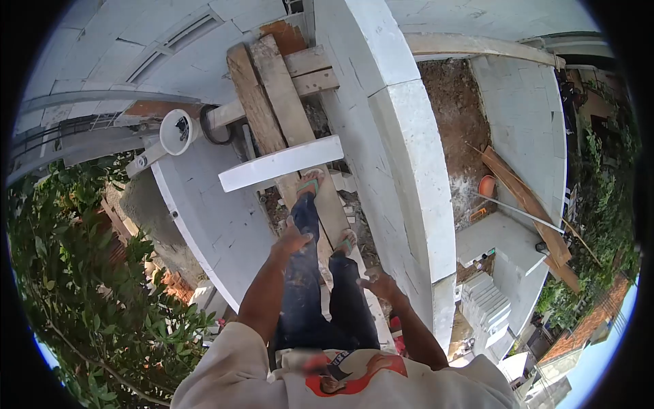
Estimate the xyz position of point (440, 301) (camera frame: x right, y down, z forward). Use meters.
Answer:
(0.407, 0.356, 0.623)

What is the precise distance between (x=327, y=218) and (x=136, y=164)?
58.31 inches

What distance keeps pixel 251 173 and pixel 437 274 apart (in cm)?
83.9

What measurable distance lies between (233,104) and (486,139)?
3701 millimetres

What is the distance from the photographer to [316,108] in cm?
285.0

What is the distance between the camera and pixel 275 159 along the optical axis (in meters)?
0.875

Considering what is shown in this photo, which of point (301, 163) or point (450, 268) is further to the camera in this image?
point (301, 163)

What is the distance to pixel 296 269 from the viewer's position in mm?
627

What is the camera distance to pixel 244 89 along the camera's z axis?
3.030ft

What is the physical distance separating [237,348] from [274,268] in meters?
0.247

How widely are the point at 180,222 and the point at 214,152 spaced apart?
81.6 cm

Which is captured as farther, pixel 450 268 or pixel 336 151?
pixel 336 151

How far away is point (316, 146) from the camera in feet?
2.813

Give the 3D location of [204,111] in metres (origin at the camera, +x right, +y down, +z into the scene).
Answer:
(-0.750, -0.554, 1.023)

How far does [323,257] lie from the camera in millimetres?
1262

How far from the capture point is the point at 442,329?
69.6 centimetres

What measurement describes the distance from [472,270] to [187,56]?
213.07 inches

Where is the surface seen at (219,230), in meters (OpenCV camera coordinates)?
(-1.034, 0.260, 1.794)

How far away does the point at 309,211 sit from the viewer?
91.6 centimetres

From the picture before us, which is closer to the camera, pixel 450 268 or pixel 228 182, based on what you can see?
pixel 450 268

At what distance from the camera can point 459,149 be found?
107.48 inches
